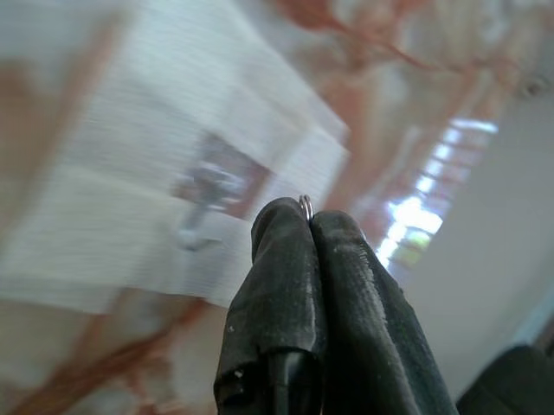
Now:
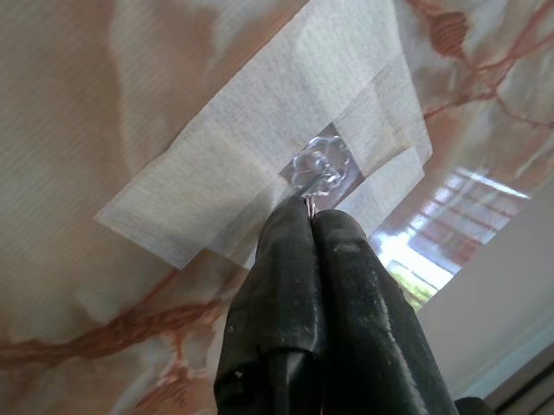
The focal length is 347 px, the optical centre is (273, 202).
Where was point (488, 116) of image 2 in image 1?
[398, 75]
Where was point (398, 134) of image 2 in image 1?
[298, 121]
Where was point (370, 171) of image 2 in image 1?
[279, 165]
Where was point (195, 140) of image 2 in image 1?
[59, 189]
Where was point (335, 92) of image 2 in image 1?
[200, 101]
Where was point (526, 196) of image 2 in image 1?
[480, 140]
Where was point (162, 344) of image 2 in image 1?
[115, 389]
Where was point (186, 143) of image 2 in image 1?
[50, 194]
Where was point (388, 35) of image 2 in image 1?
[237, 29]
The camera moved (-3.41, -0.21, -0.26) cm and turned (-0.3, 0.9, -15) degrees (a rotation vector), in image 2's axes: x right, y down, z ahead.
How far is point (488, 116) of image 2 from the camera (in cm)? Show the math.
Match in image 1: (398, 75)
Lens distortion: small
With the camera's turn undone = (398, 75) rotated by (0.3, -0.9, 15) degrees = (421, 110)
Disparity in x = 421 - 488 = -67 px
Pixels from centre = 421 - 273 = 148 px
Depth = (focal length * move right - pixels from centre * move ahead) / disparity = (347 * (-3.41) - 148 * (-0.26)) / (-67) = (-1183.27 - (-38.48)) / (-67) = -1144.79 / (-67) = 17.1 cm
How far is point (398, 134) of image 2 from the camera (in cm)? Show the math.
Match in image 1: (298, 121)
Lens distortion: small
With the camera's turn undone = (298, 121) rotated by (0.3, -0.9, 15) degrees = (313, 128)
Disparity in x = 313 - 398 = -85 px
Pixels from centre = 313 - 273 = 40 px
Depth = (focal length * move right - pixels from centre * move ahead) / disparity = (347 * (-3.41) - 40 * (-0.26)) / (-85) = (-1183.27 - (-10.4)) / (-85) = -1172.87 / (-85) = 13.8 cm
